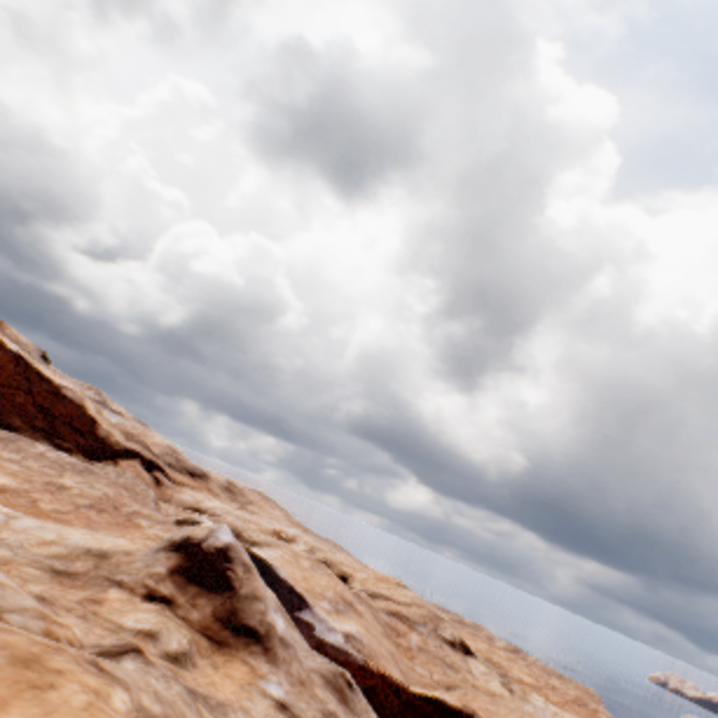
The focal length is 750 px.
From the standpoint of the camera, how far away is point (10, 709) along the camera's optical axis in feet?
27.6

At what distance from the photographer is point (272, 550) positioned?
34.8 meters

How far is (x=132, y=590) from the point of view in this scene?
20962 mm

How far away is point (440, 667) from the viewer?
125 feet

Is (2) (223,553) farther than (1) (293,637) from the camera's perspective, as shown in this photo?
No

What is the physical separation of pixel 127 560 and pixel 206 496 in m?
33.5

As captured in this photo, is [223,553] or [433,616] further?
[433,616]

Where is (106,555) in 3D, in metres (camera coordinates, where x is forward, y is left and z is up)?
(22.76, 7.75, -6.21)

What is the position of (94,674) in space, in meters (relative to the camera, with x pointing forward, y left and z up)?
(10.31, 3.73, -4.54)

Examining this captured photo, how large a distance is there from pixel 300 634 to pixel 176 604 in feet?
24.0

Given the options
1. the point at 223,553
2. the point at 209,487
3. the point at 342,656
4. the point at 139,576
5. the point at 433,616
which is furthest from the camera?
the point at 209,487

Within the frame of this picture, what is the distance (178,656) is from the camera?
61.2 feet

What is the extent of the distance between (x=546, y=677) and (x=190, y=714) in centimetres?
5613

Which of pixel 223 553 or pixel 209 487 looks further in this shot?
pixel 209 487

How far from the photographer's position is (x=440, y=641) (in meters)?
40.7

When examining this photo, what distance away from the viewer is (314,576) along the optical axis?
34.0 metres

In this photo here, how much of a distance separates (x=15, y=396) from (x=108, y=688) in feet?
136

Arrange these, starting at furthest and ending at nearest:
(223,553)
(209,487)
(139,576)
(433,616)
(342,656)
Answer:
1. (209,487)
2. (433,616)
3. (342,656)
4. (223,553)
5. (139,576)

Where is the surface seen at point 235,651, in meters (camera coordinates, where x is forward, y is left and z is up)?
(20.71, 3.52, -8.46)

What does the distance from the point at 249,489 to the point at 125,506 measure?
113 feet

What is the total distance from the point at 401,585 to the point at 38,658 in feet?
132

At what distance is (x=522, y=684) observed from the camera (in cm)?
5723

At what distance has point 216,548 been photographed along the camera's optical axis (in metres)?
23.4
